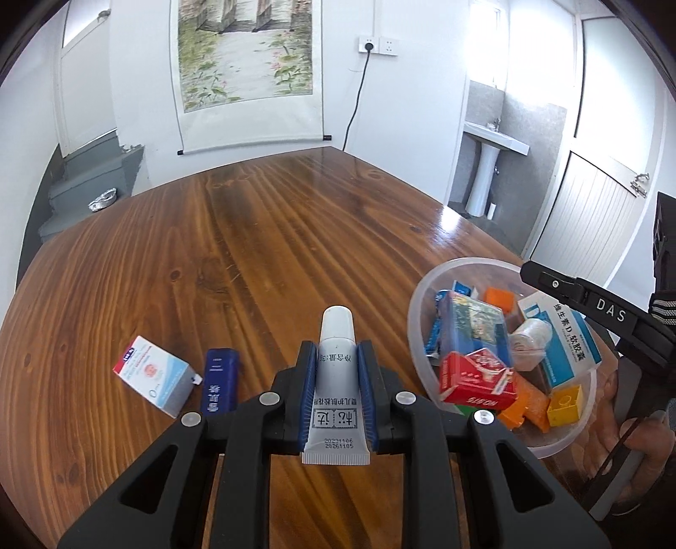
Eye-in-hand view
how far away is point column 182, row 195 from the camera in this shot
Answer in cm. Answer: 47.2 cm
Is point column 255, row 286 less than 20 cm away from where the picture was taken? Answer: No
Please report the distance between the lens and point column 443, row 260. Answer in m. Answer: 0.316 m
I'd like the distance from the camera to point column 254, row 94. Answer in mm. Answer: 886 mm
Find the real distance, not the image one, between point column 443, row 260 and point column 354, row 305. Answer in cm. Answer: 14.3 cm
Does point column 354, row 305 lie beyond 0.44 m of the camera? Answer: No
